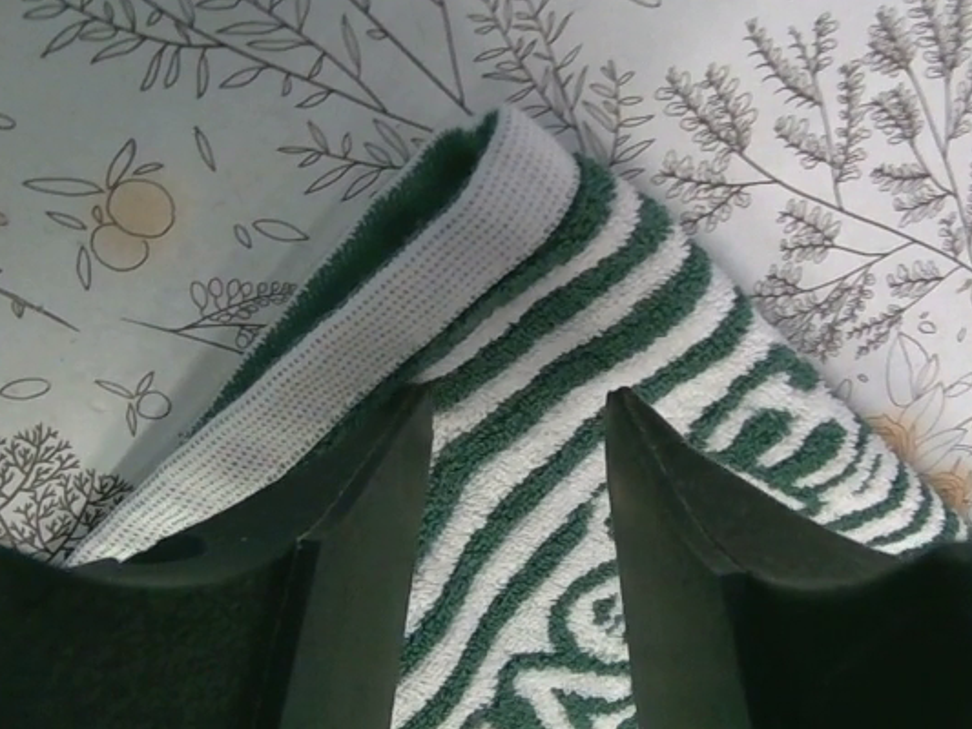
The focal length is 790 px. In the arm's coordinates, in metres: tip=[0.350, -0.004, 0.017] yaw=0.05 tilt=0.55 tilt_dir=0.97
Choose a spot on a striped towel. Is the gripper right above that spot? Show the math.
Striped towel: at (518, 288)
Going straight down, the gripper lands at: (505, 386)
Gap right in the image ≈ 0.001 m
Gap up in the image ≈ 0.024 m
Image right, in the arm's axes = (cos(yaw), sin(yaw)) = (cos(0.05), sin(0.05)) = (0.999, 0.050)
Image up, in the arm's axes = (-sin(yaw), cos(yaw)) = (-0.050, 0.999)
Move = gap right * image right + gap up * image up = 0.001 * (0.999, 0.050) + 0.024 * (-0.050, 0.999) = (0.000, 0.024) m
New position = tip + move = (0.350, -0.004) + (0.000, 0.024) = (0.350, 0.020) m
Length of the move = sqrt(0.000^2 + 0.024^2) = 0.024 m
Lined up (within 0.02 m)? 0.024 >= 0.02, so no
